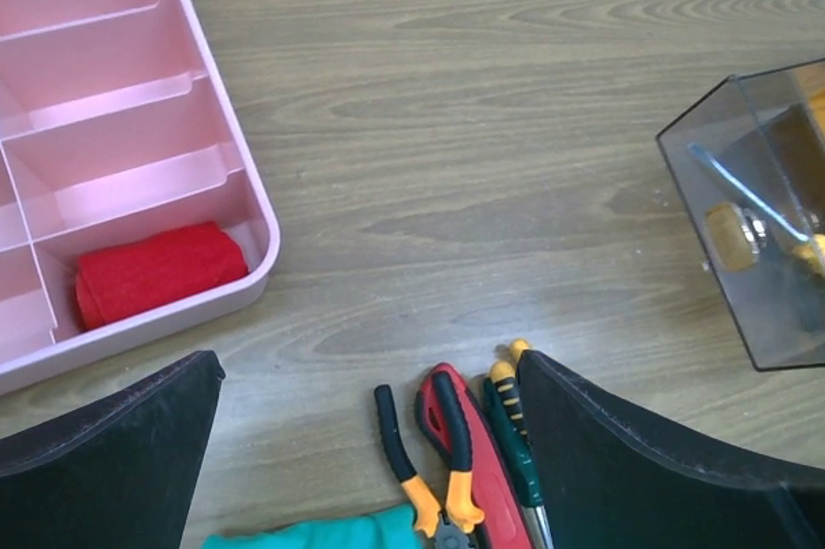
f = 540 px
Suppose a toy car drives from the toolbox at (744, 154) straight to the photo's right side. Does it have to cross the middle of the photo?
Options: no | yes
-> no
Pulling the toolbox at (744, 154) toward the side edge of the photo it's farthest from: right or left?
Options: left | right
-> left
